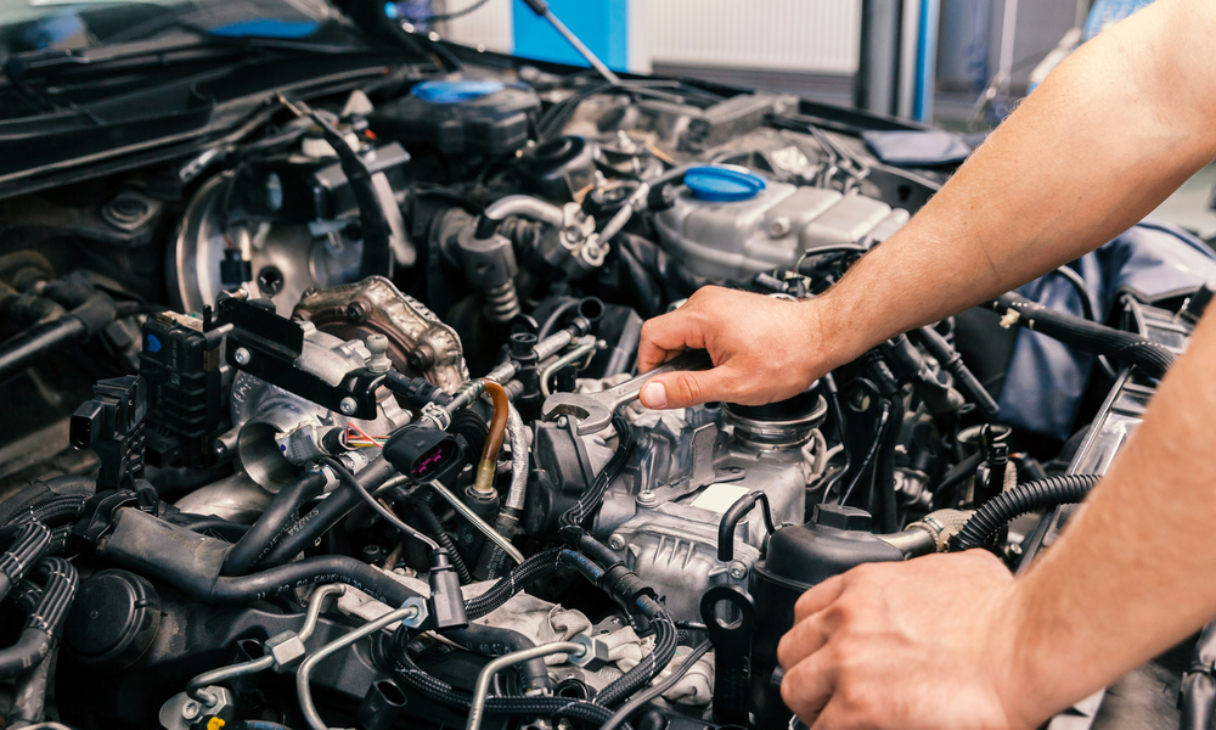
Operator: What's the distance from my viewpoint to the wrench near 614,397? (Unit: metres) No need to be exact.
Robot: 0.93 meters
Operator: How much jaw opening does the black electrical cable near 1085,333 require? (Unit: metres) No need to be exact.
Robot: 0.02 meters
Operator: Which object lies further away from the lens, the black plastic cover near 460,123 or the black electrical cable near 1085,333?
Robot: the black plastic cover
